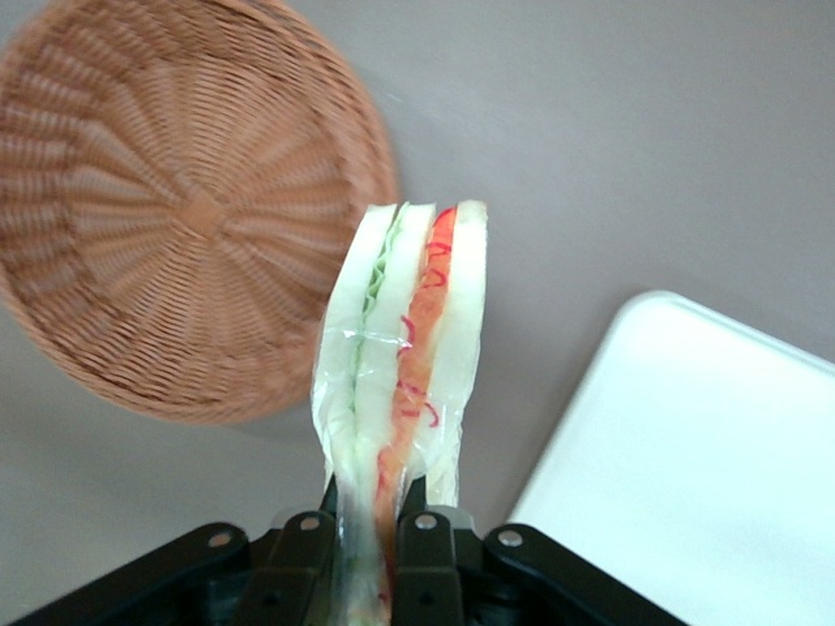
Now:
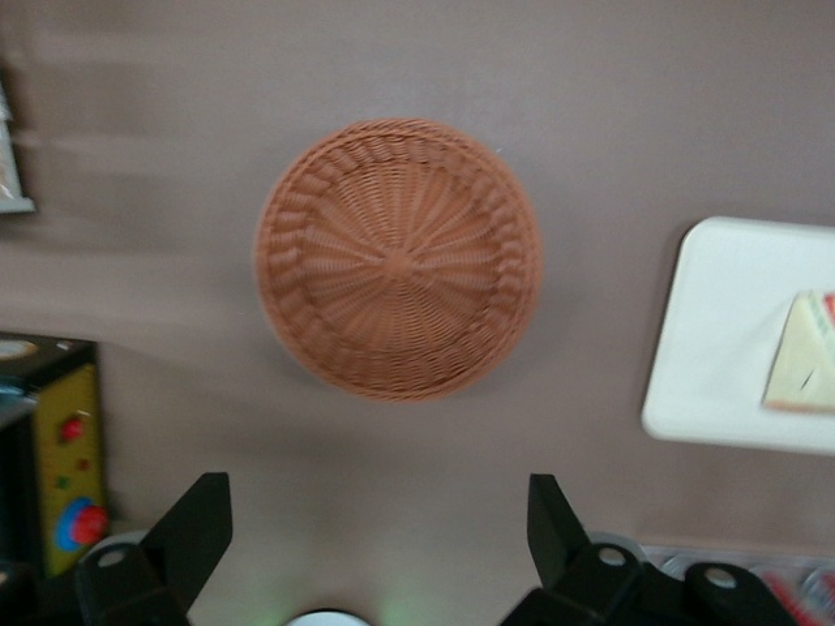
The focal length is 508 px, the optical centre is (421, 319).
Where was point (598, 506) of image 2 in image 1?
out of view
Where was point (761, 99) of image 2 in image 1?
[782, 149]
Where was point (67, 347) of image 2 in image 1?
out of view
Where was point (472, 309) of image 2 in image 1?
[297, 315]
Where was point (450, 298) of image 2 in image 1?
[266, 288]
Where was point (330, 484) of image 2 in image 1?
[43, 497]
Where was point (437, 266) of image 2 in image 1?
[259, 236]
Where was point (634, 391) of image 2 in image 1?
[496, 505]
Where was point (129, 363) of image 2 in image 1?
out of view
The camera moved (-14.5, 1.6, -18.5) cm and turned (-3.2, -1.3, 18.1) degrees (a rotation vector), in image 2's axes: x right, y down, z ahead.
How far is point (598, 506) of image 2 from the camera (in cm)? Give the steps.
In image 1: out of view, so can't triangulate
Estimated depth ≈ 65.2 cm
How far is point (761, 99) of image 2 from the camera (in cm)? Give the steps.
In image 1: (782, 149)
Lens distortion: small
With the camera's turn undone = (782, 149) rotated by (3.2, 1.3, -18.1) degrees = (731, 3)
Shift in y = 3 - 99 = -96 px
Pixels from centre = 3 - 319 = -316 px
Depth = (focal length * move down - pixels from centre * move ahead) / shift = (508 * 1.6 - (-316) * (-18.5)) / (-96) = (812.8 - 5846) / (-96) = -5033.2 / (-96) = 52.4 cm
